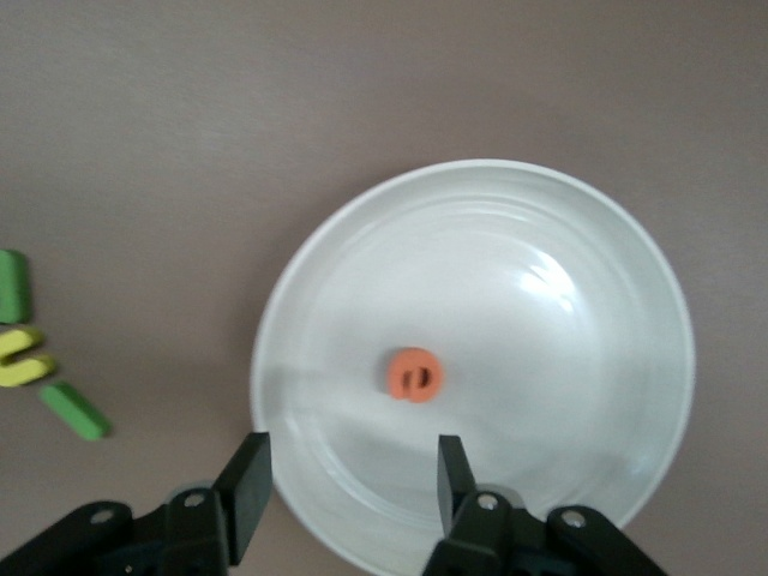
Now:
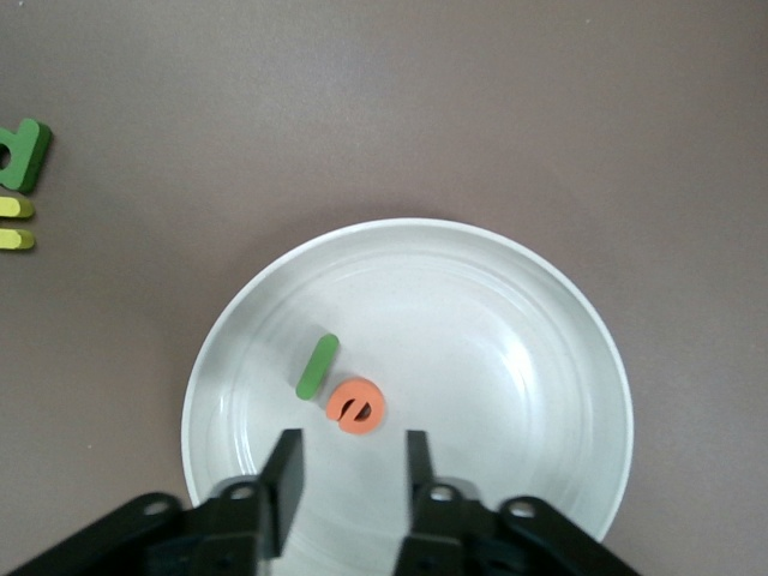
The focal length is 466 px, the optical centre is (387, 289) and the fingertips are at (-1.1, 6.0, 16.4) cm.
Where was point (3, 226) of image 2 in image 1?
[20, 359]
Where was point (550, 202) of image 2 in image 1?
[508, 109]
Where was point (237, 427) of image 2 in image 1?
[314, 444]
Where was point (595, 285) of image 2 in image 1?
[584, 167]
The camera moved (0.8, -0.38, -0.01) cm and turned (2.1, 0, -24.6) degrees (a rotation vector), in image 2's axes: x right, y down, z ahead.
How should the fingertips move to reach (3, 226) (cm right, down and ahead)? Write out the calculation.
In image 1: (20, 359)
Lens distortion: small, but the point shifts too little to triangulate reliably
Depth by eye ≈ 21.2 cm
Right of the camera ≈ -17.7 cm
Down from the camera ≈ -2.9 cm
Offset = (right, down, depth) − fingertips = (-17.7, -2.9, 21.2) − (-1.1, 6.0, 16.4) = (-16.6, -8.9, 4.8) cm
Between the fingers? no
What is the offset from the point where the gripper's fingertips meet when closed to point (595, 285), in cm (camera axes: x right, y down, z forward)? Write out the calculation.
In image 1: (584, 167)
Lens distortion: small
Corrected for the turn = (584, 167) rotated by (-2.1, 0, 24.6) degrees = (612, 277)
Disparity in x = 612 − 595 = 17 px
Pixels from centre = 612 − 387 = 225 px
Depth = (focal length × move right − pixels from centre × move ahead) ÷ disparity = (466 × 0.8 − 225 × (-0.01)) ÷ 17 = (372.8 − (-2.25)) ÷ 17 = 375.05 ÷ 17 = 22.1 cm
Right of the camera = (x − centre x) × depth ÷ focal length = (595 − 387) × 22.1 ÷ 466 = 9.9 cm
Down from the camera = (y − centre y) × depth ÷ focal length = (285 − 289) × 22.1 ÷ 466 = -0.2 cm
Offset = (right, down, depth) − fingertips = (9.9, -0.2, 22.1) − (-1.1, 6.0, 16.4) = (11.0, -6.2, 5.7) cm
Between the fingers? no
